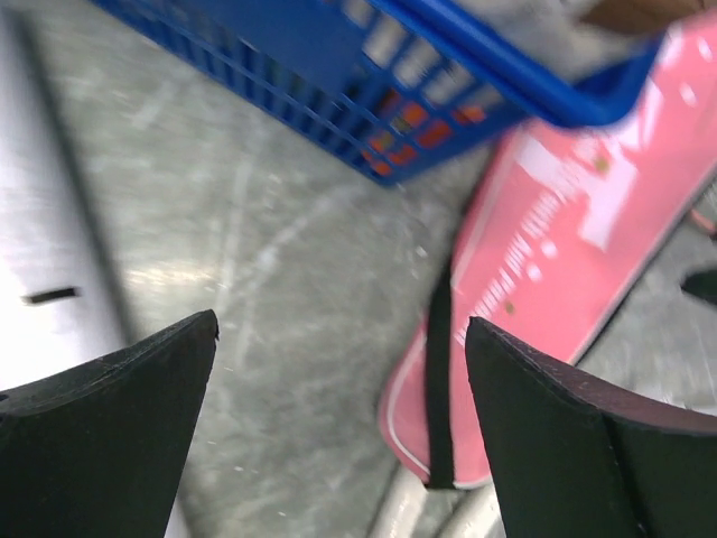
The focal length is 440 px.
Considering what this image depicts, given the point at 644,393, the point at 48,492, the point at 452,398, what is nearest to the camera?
the point at 48,492

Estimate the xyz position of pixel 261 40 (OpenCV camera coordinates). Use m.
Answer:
(-0.050, -0.122, 0.229)

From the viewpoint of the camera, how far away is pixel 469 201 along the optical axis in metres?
0.370

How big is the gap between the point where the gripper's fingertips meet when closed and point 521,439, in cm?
7.0

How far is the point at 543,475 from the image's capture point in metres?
0.086

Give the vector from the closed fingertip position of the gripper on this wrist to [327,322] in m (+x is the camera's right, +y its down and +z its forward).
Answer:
(-0.016, 0.020, 0.178)

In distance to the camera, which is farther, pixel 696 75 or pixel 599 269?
pixel 696 75

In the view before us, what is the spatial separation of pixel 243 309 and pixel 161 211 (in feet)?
0.295

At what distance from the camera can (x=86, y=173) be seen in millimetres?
298

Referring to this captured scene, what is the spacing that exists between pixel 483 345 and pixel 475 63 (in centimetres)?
9.6

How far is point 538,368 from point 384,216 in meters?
0.260

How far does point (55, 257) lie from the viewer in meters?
0.240

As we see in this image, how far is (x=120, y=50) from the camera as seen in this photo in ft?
1.024

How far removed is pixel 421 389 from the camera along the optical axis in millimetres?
292

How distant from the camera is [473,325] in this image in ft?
0.461

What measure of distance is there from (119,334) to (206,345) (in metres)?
0.170

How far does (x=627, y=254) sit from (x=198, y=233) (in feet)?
1.123

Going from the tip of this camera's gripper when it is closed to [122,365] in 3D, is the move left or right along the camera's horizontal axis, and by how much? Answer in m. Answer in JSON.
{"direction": "left", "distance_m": 0.045}

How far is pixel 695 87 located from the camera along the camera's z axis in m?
0.408

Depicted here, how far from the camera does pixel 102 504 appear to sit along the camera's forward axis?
0.084 m

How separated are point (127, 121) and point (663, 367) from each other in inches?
19.53

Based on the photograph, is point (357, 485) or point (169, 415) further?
point (357, 485)

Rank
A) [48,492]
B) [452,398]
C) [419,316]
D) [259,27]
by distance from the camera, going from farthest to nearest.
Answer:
[419,316], [452,398], [259,27], [48,492]

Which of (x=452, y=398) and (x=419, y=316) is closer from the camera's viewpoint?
(x=452, y=398)

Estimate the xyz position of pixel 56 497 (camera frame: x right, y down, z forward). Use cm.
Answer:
(-5.0, 3.7, 7.2)

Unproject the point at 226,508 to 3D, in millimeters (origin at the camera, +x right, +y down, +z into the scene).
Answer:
(-88, 161, 295)

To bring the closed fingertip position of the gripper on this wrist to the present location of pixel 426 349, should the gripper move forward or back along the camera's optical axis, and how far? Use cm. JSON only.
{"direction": "forward", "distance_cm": 14.8}
